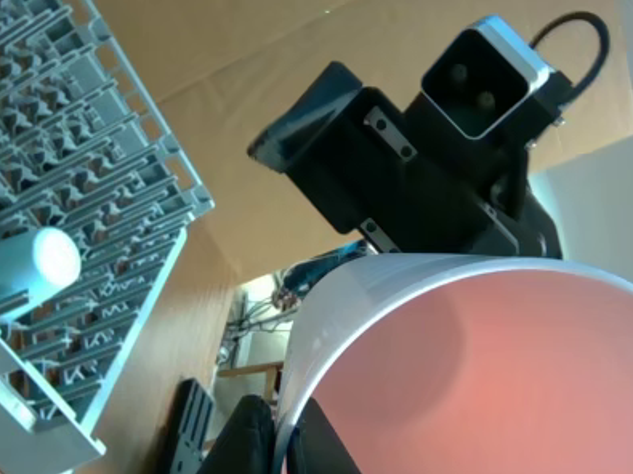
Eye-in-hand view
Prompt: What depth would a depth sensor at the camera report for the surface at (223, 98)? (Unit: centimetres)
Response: 89.6

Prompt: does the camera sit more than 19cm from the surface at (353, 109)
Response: Yep.

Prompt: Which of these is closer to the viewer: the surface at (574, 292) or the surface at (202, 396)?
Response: surface at (574, 292)

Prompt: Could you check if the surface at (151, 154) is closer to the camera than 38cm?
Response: Nope.

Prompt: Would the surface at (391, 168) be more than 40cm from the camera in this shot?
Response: Nope.

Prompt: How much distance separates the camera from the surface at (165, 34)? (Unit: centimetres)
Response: 84.3

